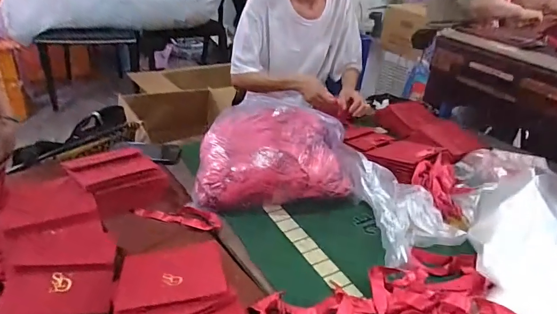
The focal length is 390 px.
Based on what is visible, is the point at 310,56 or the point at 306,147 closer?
the point at 306,147

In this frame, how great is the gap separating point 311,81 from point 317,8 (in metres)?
0.295

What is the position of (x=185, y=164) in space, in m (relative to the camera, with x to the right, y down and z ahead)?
(-0.231, 0.018, 0.976)

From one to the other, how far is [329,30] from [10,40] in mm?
1947

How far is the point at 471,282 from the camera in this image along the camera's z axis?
65.4cm

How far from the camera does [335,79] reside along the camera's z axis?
1.535 metres

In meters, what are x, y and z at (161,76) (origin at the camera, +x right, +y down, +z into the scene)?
(-0.761, -0.528, 2.566)

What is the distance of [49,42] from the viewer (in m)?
2.403

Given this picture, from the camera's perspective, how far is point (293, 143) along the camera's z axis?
2.551 ft

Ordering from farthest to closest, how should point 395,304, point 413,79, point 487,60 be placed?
point 413,79, point 487,60, point 395,304

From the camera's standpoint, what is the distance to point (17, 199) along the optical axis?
2.367 feet

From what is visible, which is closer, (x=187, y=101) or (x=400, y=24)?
(x=187, y=101)

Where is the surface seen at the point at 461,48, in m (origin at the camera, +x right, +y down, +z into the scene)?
(0.606, -0.357, 1.300)

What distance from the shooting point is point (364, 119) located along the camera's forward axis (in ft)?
4.137

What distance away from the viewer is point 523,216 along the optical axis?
74.3cm

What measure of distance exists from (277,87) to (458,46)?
2.036ft

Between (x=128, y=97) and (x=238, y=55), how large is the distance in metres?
0.520

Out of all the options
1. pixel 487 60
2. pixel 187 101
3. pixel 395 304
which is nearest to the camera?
pixel 395 304

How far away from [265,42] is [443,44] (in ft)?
2.007

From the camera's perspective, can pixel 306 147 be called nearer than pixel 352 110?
Yes

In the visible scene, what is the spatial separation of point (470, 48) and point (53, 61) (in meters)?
2.393

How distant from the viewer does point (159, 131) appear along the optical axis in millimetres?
1744

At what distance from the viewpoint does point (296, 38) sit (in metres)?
1.432
